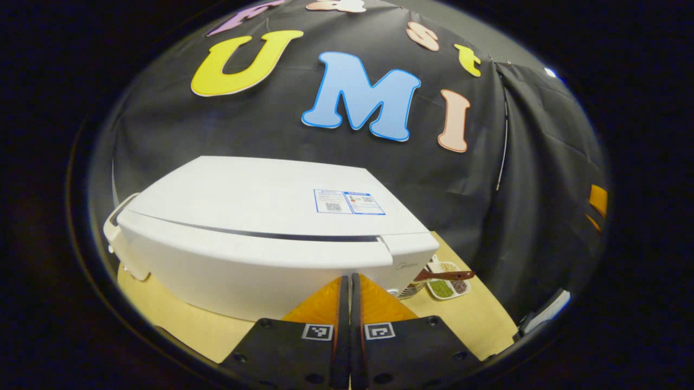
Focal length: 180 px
[request] Estimate how far from the lens the spot at pixel (364, 305) is.
A) 14.8 cm
B) 9.1 cm
[reply] B)
[request] What is the distance between the camera and the spot at pixel (231, 224)?
A) 6.5 cm
B) 13.8 cm
C) 9.5 cm
[reply] B)
[request] Next: the spot at pixel (323, 71) or the spot at pixel (470, 115), which is closer to the camera?
A) the spot at pixel (470, 115)
B) the spot at pixel (323, 71)
[reply] B)
[request] Estimate the true distance between the spot at pixel (364, 305) and the spot at pixel (323, 71).
A) 55.9 cm
B) 107.0 cm
[reply] A)
[request] what depth is the spot at pixel (362, 89) at
A) 41.5 cm
B) 20.0 cm
[reply] A)
